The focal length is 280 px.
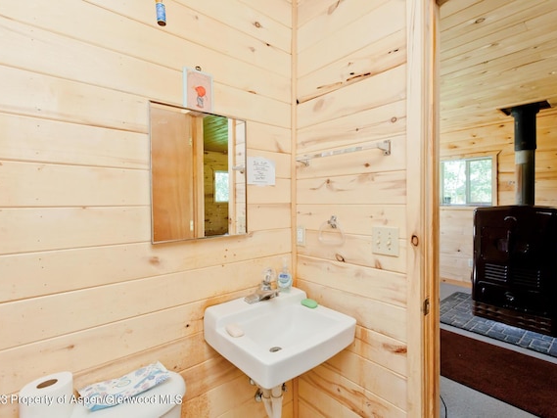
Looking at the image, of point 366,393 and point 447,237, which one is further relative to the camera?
point 447,237

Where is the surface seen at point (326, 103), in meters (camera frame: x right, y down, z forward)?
(0.24, -0.53, 1.41)

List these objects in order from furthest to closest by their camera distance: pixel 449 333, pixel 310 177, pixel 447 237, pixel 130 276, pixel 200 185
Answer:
1. pixel 447 237
2. pixel 449 333
3. pixel 310 177
4. pixel 200 185
5. pixel 130 276

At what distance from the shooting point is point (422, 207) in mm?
1050

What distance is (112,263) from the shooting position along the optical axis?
1013 millimetres

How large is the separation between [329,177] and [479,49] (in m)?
1.75

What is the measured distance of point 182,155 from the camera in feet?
3.90

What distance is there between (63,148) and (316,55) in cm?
119

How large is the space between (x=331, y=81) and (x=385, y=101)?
1.11 ft

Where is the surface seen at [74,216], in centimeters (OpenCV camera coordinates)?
(-67, 3, 95)

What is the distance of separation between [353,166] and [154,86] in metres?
0.89

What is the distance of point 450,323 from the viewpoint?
10.2ft

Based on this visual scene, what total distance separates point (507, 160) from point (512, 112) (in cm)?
81

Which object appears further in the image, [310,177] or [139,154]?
[310,177]

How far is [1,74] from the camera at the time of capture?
84cm

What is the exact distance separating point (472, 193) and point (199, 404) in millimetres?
4750

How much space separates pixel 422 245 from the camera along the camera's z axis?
1054 mm

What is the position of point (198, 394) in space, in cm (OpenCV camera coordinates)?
(-34, 80, 122)

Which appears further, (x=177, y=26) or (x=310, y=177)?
(x=310, y=177)

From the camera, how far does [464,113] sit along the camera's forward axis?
12.0 ft

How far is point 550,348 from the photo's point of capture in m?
2.50

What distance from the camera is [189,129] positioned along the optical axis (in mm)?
1199

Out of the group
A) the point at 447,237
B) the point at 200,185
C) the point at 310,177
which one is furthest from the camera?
the point at 447,237
